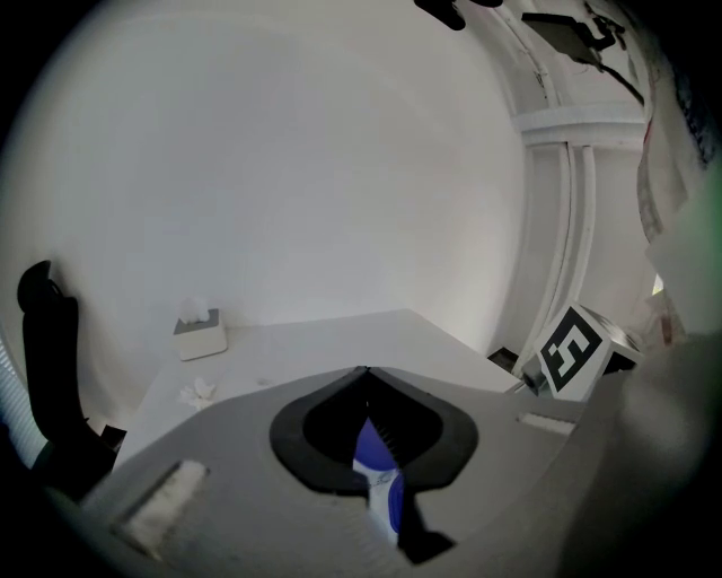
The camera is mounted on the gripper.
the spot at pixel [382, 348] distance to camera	43.1 cm
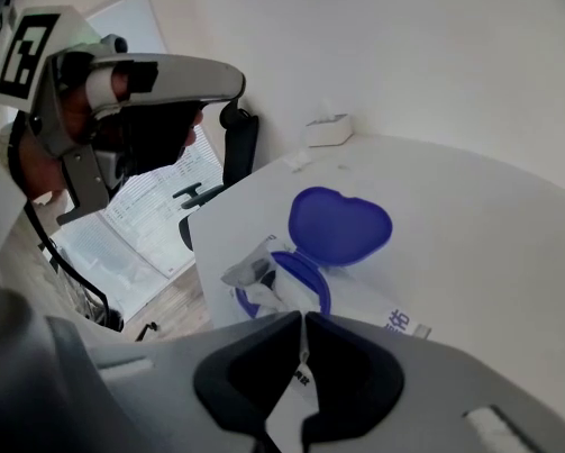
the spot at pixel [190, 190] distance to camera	117.9 cm
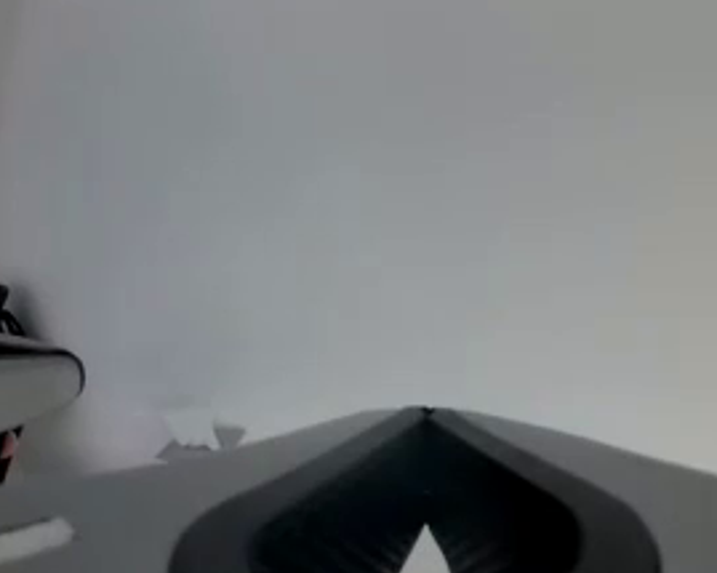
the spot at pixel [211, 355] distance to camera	70.1 cm
